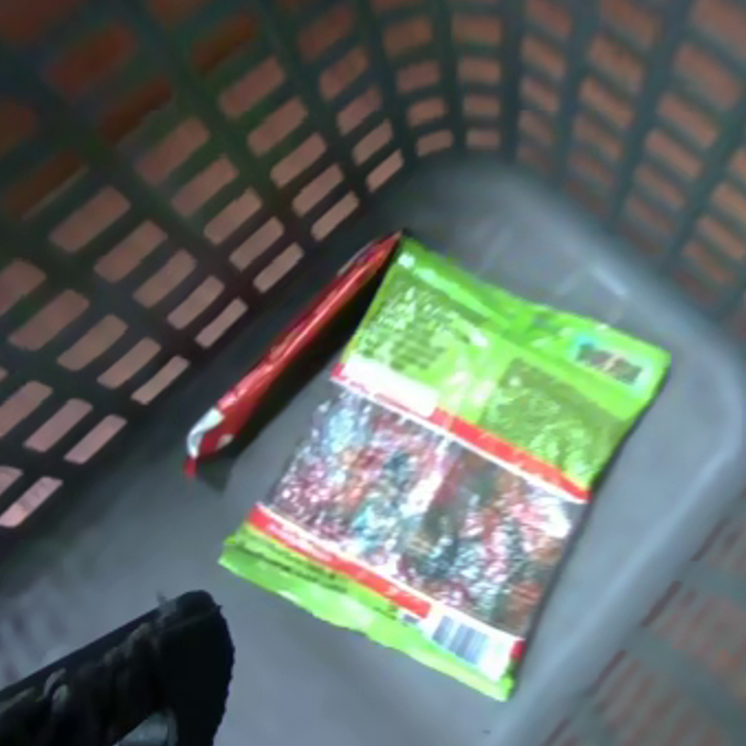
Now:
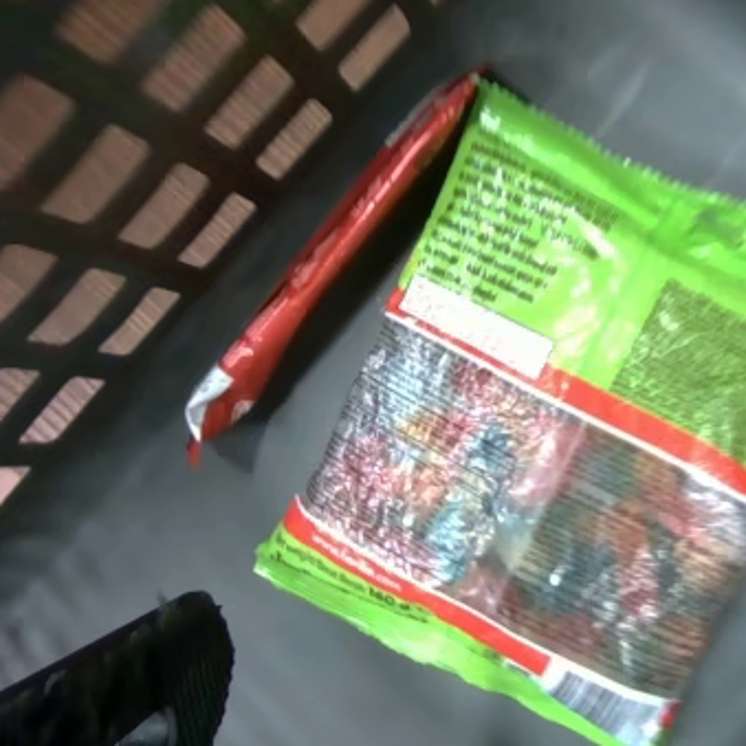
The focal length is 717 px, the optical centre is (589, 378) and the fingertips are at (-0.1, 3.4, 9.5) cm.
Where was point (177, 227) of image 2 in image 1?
[198, 317]
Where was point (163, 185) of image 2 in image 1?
[198, 289]
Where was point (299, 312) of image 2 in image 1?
[271, 376]
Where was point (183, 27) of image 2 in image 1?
[232, 198]
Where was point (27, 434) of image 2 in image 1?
[70, 454]
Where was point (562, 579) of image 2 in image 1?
[442, 550]
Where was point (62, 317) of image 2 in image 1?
[118, 369]
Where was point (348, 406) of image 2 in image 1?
[301, 438]
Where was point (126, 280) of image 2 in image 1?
[160, 348]
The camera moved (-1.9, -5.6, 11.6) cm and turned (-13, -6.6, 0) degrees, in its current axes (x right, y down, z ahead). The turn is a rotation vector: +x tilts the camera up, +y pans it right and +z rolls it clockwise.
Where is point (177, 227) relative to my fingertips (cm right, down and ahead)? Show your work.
Same point in image 1: (198, 317)
Lens distortion: small
Corrected for the turn = (198, 317) rotated by (13, 6.6, 0) degrees = (285, 155)
Disparity in x = 285 − 177 = 108 px
Pixels from centre = 285 − 589 = -304 px
Depth = (focal length × move right − pixels from centre × move ahead) ÷ disparity = (717 × (-1.9) − (-304) × 11.6) ÷ 108 = (-1362.3 − (-3526.4)) ÷ 108 = 2164.1 ÷ 108 = 20.0 cm
Right of the camera ≈ -11.6 cm
Down from the camera ≈ -4.3 cm
From the fingertips = (right, down, depth) − fingertips = (-11.6, -4.3, 20.0) − (-0.1, 3.4, 9.5) = (-11.5, -7.7, 10.5) cm
Is that point where the fingertips would close? no
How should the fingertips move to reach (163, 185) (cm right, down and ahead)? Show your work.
Same point in image 1: (198, 289)
Lens distortion: small
Corrected for the turn = (198, 289) rotated by (13, 6.6, 0) degrees = (282, 126)
Disparity in x = 282 − 163 = 119 px
Pixels from centre = 282 − 589 = -307 px
Depth = (focal length × move right − pixels from centre × move ahead) ÷ disparity = (717 × (-1.9) − (-307) × 11.6) ÷ 119 = (-1362.3 − (-3561.2)) ÷ 119 = 2198.9 ÷ 119 = 18.5 cm
Right of the camera = (x − centre x) × depth ÷ focal length = (163 − 589) × 18.5 ÷ 717 = -11.0 cm
Down from the camera = (y − centre y) × depth ÷ focal length = (185 − 378) × 18.5 ÷ 717 = -5.0 cm
From the fingertips = (right, down, depth) − fingertips = (-11.0, -5.0, 18.5) − (-0.1, 3.4, 9.5) = (-10.9, -8.4, 9.0) cm
Is that point where the fingertips would close? no
